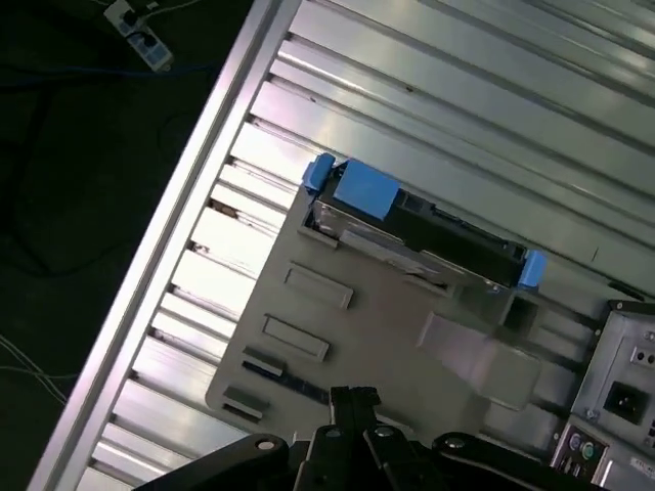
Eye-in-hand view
Q1. Does the camera see pixel [443, 324] from a shorter distance than pixel [522, 26]? (yes/no)
A1. yes

Q2. Measure how far pixel [516, 441] and the disk @ [409, 220] are from each other. Give it in millimeters.
A2. 260

Q3. What distance is the disk @ [409, 220] from the camera at? Give it in millimeters.
A3. 190

Q4. What is the depth value of pixel [610, 383]? Give it in millimeters.
A4. 320

Q5. What depth would a depth sensor at the camera report for pixel [103, 74]? Give it in millimeters.
A5. 1146

